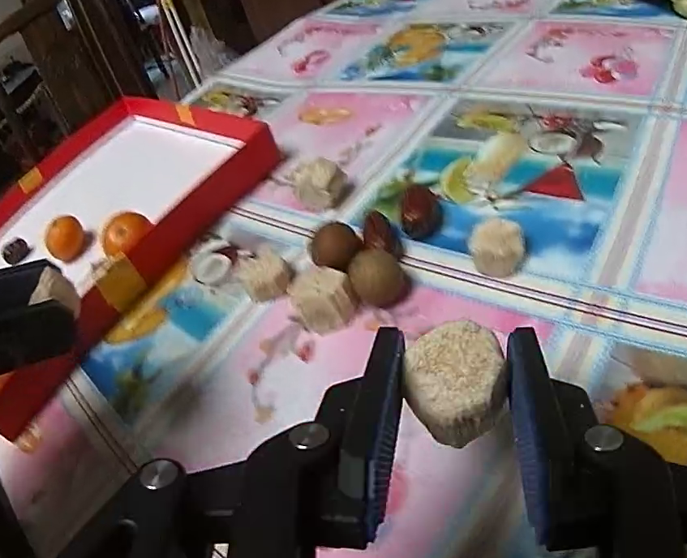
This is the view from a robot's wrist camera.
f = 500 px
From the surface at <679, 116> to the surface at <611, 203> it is 88 mm.
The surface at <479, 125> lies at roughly 281 mm from the camera.
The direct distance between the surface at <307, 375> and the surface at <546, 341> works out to 94 mm.
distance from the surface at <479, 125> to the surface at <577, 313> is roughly 153 mm
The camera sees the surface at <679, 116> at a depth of 222 mm.
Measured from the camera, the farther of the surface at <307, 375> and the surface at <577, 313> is the surface at <307, 375>.
